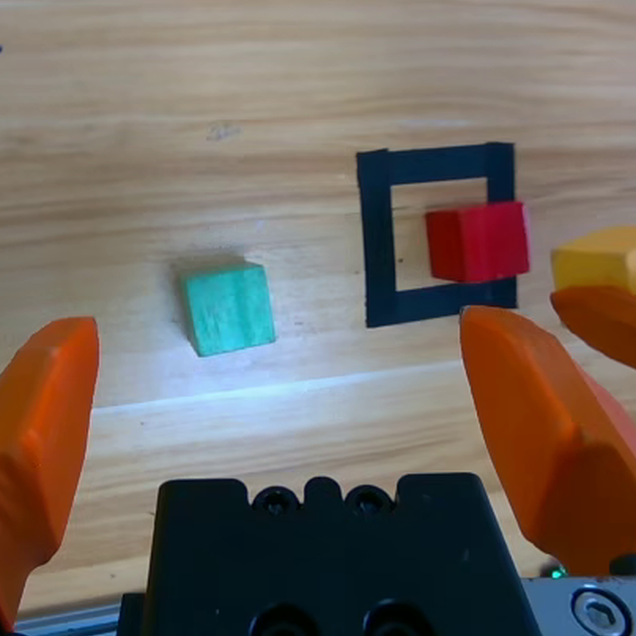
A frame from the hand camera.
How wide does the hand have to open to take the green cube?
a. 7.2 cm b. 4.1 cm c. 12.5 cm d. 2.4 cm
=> b
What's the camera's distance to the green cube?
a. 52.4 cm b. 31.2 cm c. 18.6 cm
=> b
